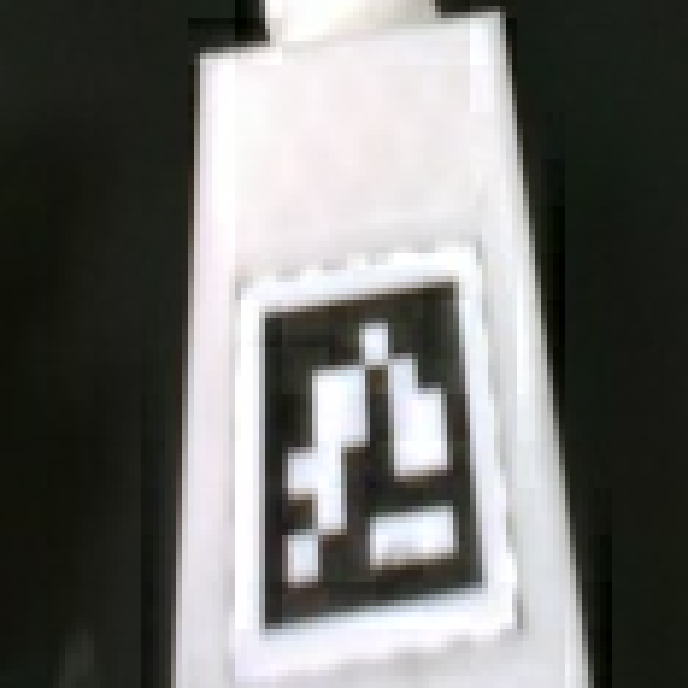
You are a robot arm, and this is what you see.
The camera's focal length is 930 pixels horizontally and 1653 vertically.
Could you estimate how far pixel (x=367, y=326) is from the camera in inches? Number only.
3.6
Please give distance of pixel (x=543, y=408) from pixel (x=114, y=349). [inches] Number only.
2.8
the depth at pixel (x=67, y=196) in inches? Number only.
5.8
